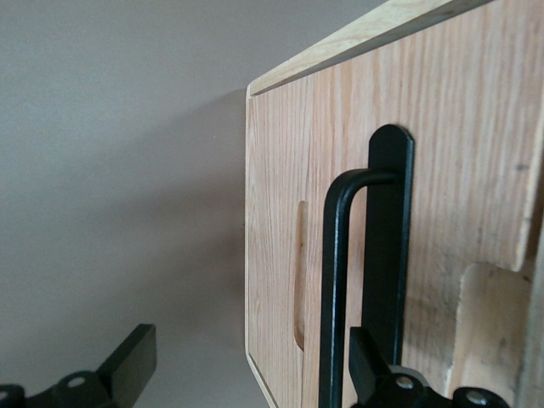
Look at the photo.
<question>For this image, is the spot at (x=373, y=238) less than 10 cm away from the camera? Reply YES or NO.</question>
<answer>NO.</answer>
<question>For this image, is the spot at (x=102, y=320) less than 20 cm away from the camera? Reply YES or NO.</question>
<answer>NO.</answer>
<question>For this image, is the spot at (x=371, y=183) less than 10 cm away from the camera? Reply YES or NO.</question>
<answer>NO.</answer>
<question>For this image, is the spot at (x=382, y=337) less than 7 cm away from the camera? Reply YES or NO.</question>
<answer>NO.</answer>
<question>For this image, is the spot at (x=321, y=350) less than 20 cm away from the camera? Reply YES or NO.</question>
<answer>YES.</answer>
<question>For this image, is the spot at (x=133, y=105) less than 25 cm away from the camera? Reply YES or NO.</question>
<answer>NO.</answer>
